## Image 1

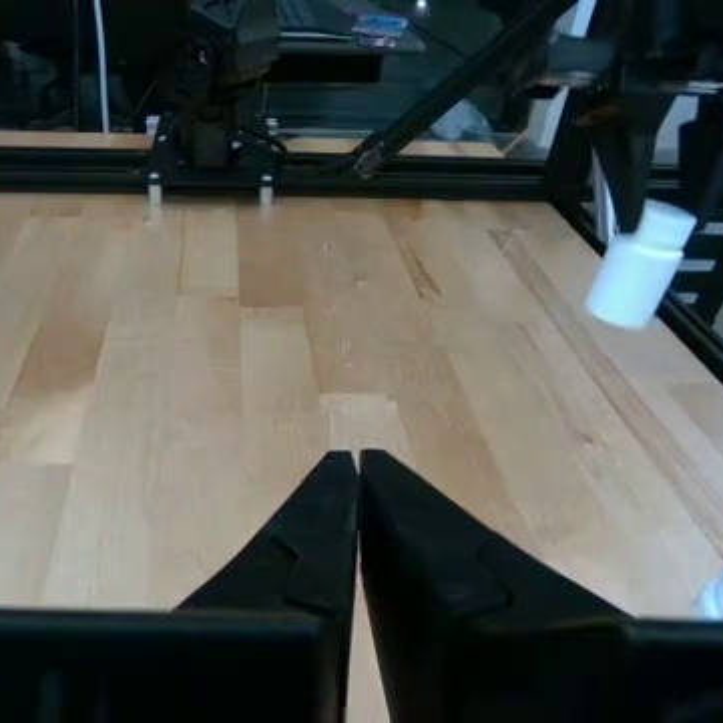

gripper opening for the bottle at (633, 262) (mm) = 41
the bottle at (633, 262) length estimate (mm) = 75
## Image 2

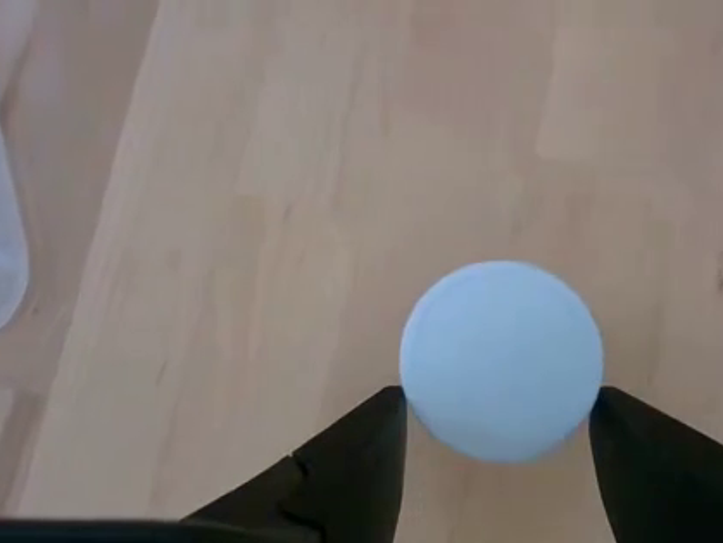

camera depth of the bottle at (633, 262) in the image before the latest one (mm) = 381
